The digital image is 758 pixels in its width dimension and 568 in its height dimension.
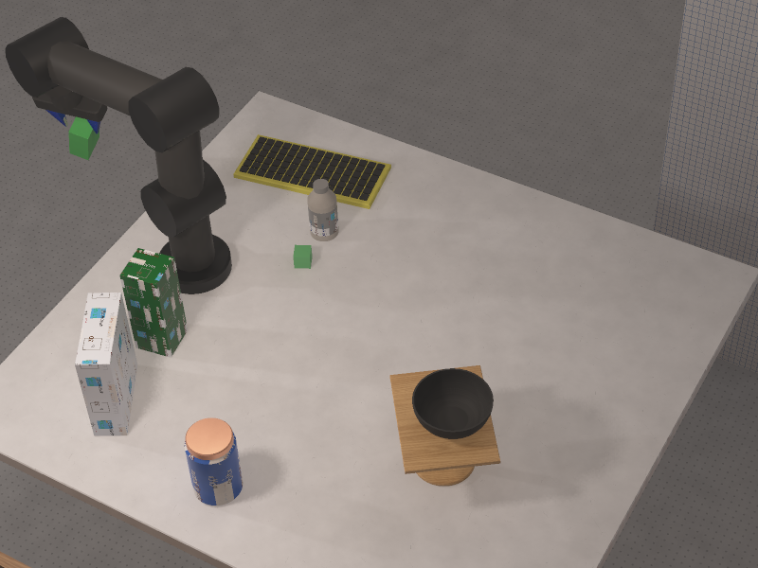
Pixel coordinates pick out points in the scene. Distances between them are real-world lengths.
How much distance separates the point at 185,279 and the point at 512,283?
629 millimetres

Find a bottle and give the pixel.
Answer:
[322, 212]

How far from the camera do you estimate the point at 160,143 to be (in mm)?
2674

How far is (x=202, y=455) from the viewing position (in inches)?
99.59

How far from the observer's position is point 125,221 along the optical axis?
13.959ft

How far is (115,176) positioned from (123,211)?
0.492 ft

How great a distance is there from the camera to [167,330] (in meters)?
2.814

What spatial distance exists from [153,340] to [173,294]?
0.336 ft

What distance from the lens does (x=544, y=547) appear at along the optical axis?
255.6 centimetres

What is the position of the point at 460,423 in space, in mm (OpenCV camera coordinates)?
(136, 234, 2576)

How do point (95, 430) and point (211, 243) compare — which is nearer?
point (95, 430)

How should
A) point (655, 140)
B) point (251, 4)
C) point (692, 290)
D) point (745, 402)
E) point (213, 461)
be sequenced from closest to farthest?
point (213, 461) < point (692, 290) < point (745, 402) < point (655, 140) < point (251, 4)

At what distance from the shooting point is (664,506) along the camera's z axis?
11.666 ft

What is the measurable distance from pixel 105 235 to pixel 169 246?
4.119 ft

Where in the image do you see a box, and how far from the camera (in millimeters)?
[106, 363], 2597 millimeters

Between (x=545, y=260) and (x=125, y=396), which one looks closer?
(x=125, y=396)

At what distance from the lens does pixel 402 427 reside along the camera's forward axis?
257.9 cm

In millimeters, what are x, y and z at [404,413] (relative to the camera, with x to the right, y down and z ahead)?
(42, 219, 2599)

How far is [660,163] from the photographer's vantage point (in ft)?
14.273
